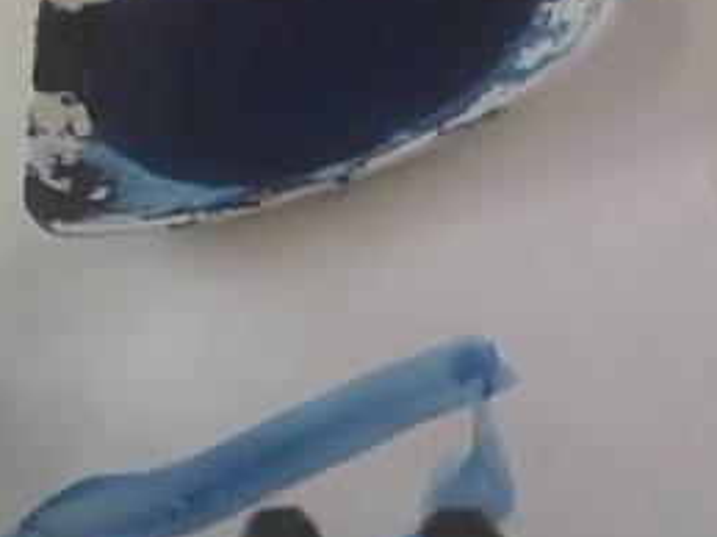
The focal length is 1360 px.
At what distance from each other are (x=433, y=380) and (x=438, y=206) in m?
0.071

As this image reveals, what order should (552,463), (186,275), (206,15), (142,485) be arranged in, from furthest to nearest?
(206,15) → (186,275) → (142,485) → (552,463)

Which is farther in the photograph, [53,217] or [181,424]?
[53,217]

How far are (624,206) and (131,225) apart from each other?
0.550 feet

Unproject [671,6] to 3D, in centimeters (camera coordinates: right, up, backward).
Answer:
(10.9, 9.1, -47.6)

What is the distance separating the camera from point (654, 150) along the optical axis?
43.8cm

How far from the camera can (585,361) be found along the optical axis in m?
0.397

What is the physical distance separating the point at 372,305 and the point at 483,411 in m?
0.060

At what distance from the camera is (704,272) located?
401 mm

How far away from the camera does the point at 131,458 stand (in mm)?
437

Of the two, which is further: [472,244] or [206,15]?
[206,15]

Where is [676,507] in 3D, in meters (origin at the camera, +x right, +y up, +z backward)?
(0.083, -0.063, -0.359)

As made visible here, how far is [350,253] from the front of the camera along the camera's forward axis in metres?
0.459

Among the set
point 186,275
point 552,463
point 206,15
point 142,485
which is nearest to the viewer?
point 552,463

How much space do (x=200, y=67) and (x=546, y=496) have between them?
0.825ft

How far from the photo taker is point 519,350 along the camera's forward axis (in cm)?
40.8

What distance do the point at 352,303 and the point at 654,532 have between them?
13.1 cm

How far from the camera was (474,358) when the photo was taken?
1.351 ft

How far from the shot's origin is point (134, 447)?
0.439m

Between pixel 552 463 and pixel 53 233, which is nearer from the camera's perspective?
pixel 552 463

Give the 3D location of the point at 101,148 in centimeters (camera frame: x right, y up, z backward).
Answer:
(-10.1, 4.7, -53.5)

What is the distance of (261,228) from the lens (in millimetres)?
482

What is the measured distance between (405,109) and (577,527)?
6.97 inches
